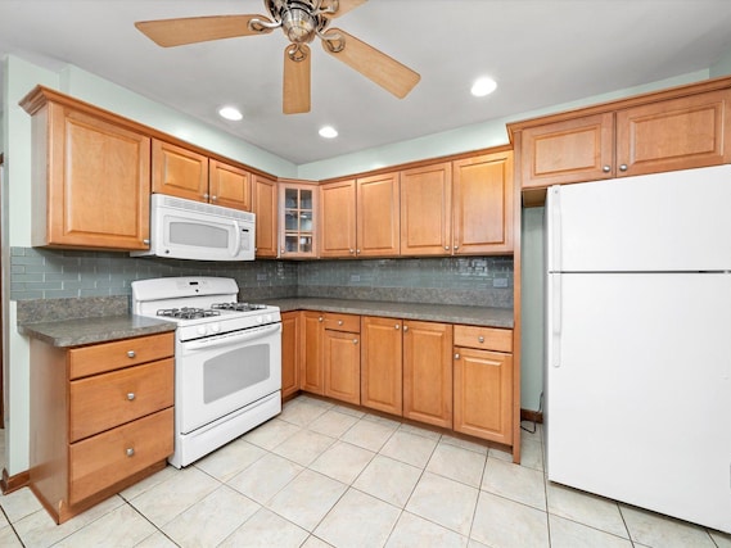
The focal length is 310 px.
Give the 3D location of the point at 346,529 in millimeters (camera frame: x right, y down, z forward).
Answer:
(-85, 1209, 1477)

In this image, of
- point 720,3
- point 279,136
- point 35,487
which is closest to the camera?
point 720,3

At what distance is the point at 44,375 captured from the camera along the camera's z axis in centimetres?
173

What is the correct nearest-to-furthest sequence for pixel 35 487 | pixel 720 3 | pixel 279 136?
1. pixel 720 3
2. pixel 35 487
3. pixel 279 136

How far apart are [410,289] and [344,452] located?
1.48 metres

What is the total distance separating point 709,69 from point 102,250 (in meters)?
3.97

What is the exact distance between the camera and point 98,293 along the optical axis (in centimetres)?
216

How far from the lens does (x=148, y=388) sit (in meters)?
1.82

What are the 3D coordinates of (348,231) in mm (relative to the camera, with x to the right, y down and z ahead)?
(-149, -407, 2992)

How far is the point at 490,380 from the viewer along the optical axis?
79.4 inches

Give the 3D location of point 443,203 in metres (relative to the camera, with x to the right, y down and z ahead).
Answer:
(0.64, -0.57, 2.47)

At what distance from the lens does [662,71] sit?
5.98 feet

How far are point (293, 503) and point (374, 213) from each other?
2.17 m

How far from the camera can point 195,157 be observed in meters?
2.39

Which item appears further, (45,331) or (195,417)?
(195,417)

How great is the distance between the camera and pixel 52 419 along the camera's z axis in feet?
5.47

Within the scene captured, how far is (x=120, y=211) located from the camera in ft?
6.51

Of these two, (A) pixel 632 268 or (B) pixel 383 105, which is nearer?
(A) pixel 632 268

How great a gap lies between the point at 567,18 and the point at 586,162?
70 centimetres

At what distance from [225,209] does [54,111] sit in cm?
102

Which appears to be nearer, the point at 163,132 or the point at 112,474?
the point at 112,474

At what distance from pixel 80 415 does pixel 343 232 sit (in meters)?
2.16

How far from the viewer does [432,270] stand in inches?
113
